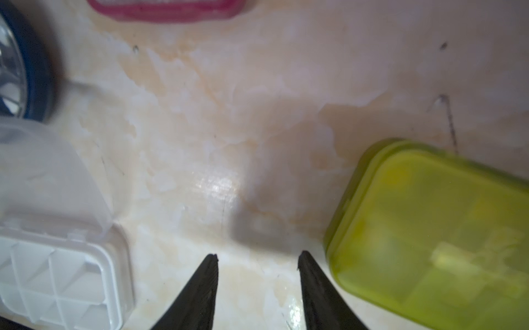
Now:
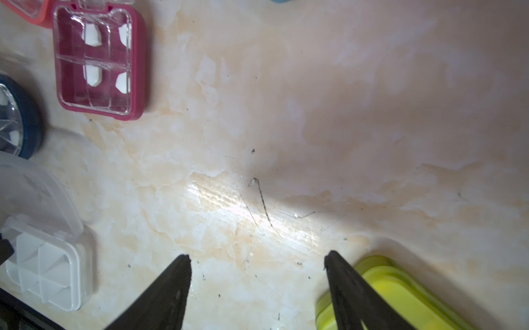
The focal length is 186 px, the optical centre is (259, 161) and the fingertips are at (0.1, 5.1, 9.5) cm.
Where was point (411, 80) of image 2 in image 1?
out of view
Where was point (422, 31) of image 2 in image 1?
out of view
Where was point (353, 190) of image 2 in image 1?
out of view
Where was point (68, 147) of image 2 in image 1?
[101, 101]
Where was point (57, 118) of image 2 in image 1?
[77, 58]
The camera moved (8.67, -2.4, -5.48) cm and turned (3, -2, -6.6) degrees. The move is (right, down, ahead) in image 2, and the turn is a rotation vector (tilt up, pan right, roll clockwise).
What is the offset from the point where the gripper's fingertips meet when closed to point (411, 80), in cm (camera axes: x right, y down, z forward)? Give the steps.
Same point in image 1: out of view, so can't triangulate
Estimated depth ~ 10.5 cm
Right of the camera ~ 8.6 cm
Down from the camera ~ -4.3 cm
From the fingertips = (right, down, depth) - fingertips = (8.6, -4.3, 10.5) - (0.1, 5.1, 9.5) = (8.5, -9.4, 1.0) cm
Between the fingers? no
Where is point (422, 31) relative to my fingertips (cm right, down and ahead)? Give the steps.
Same point in image 1: out of view, so can't triangulate
Estimated depth ~ 10.1 cm
Right of the camera ~ 8.9 cm
Down from the camera ~ -6.6 cm
From the fingertips = (right, down, depth) - fingertips = (8.9, -6.6, 10.1) - (0.1, 5.1, 9.5) = (8.8, -11.7, 0.6) cm
Between the fingers? no
